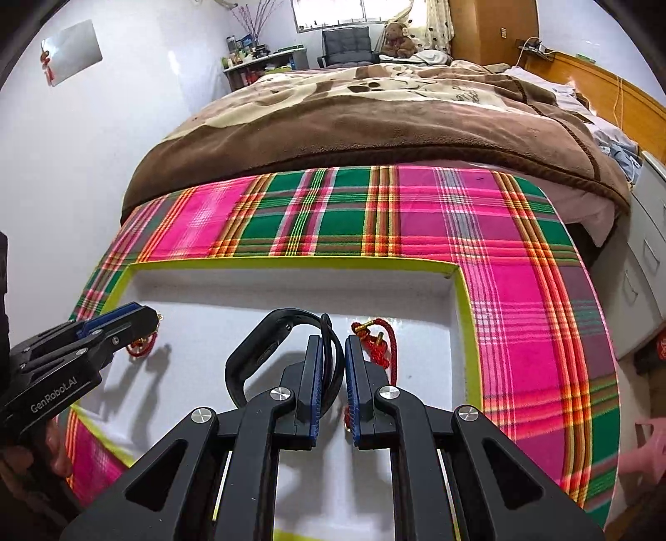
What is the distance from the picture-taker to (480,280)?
162 millimetres

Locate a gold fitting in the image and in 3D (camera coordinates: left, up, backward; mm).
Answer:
(375, 337), at (-26, -34, -145)

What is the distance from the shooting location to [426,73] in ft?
2.689

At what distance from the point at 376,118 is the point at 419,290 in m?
0.543

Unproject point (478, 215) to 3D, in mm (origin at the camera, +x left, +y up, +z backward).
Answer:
(-132, 57, -198)

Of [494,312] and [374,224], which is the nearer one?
[494,312]

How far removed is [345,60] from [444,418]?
8.635ft

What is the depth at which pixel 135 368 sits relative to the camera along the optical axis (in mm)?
158

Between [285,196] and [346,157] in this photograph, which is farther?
[346,157]

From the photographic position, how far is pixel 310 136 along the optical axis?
531mm

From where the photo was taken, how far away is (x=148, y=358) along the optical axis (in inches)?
6.40

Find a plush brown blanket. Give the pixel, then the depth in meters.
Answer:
(375,125), 0.505 meters

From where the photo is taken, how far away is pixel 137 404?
0.454 feet

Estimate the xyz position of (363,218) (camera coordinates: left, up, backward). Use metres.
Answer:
(-0.028, 0.052, -0.215)

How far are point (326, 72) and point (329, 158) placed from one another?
1134 mm

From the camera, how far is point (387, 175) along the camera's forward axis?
0.827ft

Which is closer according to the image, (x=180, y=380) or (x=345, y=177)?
(x=180, y=380)

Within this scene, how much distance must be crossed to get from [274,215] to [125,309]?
0.161 meters

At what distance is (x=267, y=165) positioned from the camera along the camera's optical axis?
547 mm
